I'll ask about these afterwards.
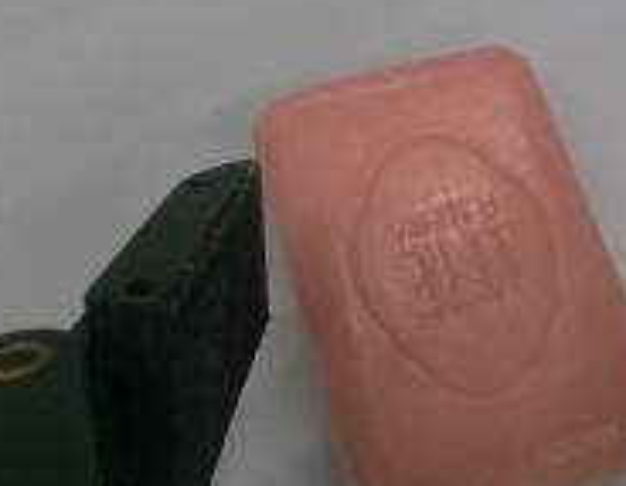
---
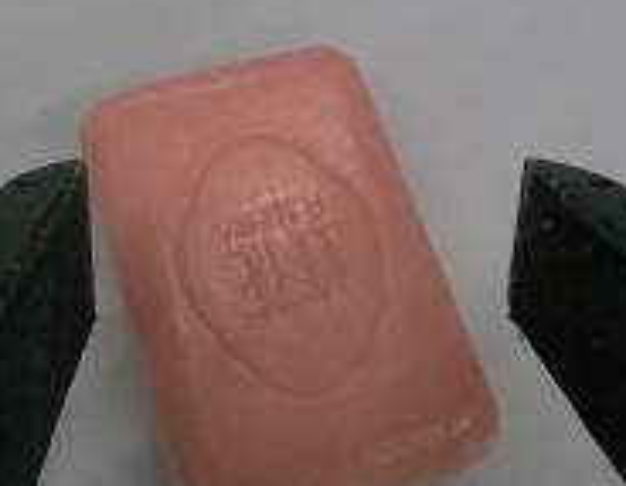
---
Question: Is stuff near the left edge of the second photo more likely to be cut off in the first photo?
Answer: No

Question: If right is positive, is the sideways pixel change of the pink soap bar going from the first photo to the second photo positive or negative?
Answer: Negative

